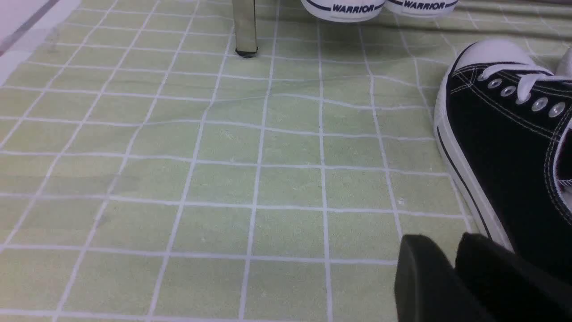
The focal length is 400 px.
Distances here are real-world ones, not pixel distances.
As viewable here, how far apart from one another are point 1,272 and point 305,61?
0.286m

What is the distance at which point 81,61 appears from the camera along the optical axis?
364 millimetres

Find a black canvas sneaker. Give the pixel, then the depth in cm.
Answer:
[505,148], 24.7 cm

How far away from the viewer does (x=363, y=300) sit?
0.701 ft

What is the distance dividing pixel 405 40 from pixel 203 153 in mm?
263

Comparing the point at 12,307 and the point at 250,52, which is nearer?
the point at 12,307

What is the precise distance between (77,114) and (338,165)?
20.2 cm

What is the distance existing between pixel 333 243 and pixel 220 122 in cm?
13.1

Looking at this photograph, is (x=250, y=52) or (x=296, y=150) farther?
(x=250, y=52)

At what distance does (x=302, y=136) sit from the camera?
0.304 meters

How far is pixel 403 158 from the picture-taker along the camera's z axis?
294mm

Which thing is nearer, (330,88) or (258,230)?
(258,230)

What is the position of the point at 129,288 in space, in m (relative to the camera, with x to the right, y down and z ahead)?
(-0.082, 0.063, 0.210)

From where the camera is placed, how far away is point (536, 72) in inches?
11.03

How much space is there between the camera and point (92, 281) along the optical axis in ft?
0.693

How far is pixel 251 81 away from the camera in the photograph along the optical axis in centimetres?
35.4

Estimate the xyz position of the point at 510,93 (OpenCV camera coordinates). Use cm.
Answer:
(14.6, -4.8, 26.6)

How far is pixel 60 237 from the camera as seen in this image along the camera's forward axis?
0.229m
